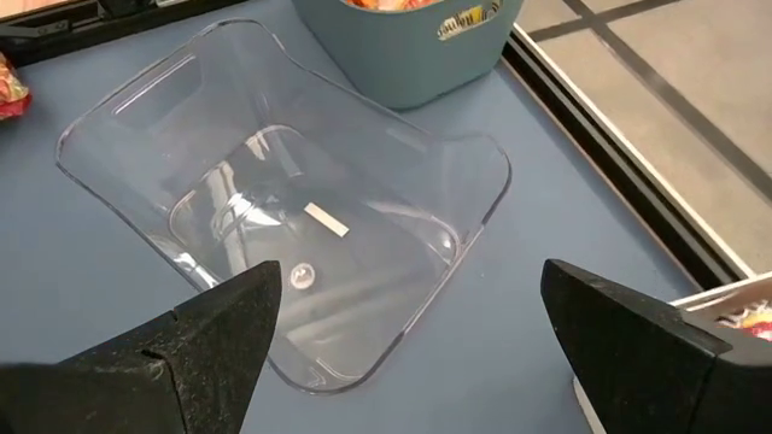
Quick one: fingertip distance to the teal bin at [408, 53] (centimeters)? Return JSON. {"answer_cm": 24.9}
